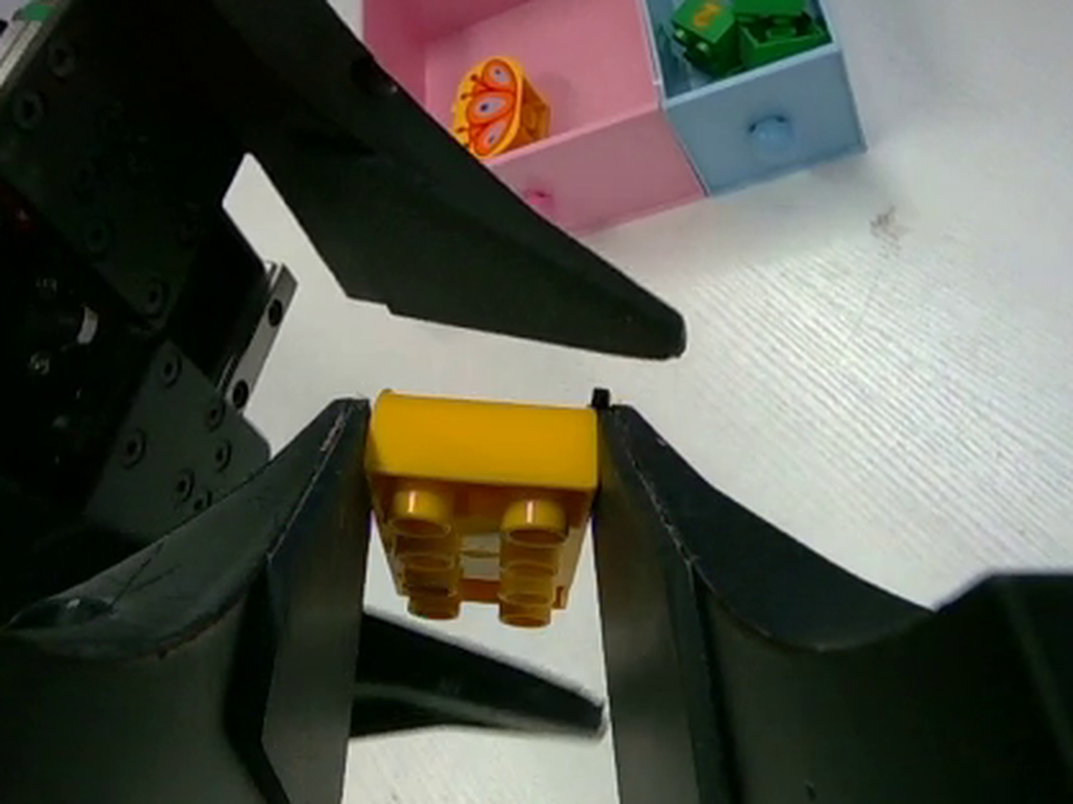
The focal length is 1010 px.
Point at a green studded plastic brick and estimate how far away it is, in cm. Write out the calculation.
Position in the image: (702, 24)
Opposite edges: (686, 56), (732, 11)
Apparent span = sqrt((732 - 686)^2 + (56 - 11)^2) = 64 px
Real span ≈ 2.9 cm
Distance = focal length * real span / apparent span = 1010 * 2.9 / 64 = 45.8 cm
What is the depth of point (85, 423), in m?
0.159
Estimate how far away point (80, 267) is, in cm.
15.5
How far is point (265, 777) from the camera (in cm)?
7.7
